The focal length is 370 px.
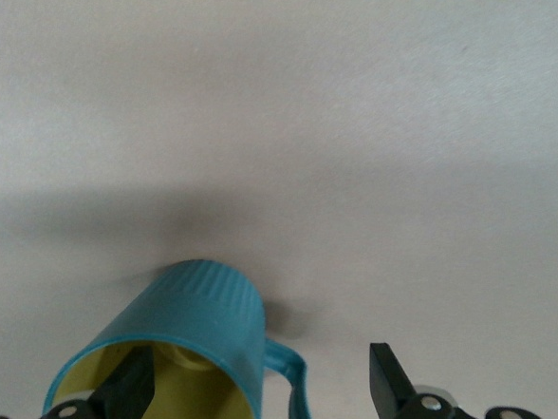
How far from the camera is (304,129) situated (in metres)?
0.207

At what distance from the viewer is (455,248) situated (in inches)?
8.65

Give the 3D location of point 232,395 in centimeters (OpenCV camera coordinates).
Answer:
(-2.5, 10.2, 19.9)

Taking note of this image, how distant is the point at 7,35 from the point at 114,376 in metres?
0.190

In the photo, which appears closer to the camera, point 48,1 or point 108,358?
point 108,358

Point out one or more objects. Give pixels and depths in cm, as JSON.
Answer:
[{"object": "handle", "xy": [297, 386], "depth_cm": 20.4}, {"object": "teal cup", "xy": [204, 319], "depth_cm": 15.8}]

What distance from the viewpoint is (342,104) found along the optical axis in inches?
8.08

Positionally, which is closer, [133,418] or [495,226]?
[133,418]

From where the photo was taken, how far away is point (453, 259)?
22.1 cm

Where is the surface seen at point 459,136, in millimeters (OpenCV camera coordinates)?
(104, -42, 208)

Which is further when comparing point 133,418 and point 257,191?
point 257,191

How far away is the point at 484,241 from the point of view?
0.718 feet

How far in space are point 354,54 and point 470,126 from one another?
78mm

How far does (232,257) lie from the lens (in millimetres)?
220

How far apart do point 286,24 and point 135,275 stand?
0.552 ft

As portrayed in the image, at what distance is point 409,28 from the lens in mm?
198

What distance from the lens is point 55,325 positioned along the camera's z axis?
0.231m

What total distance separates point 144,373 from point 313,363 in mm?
125
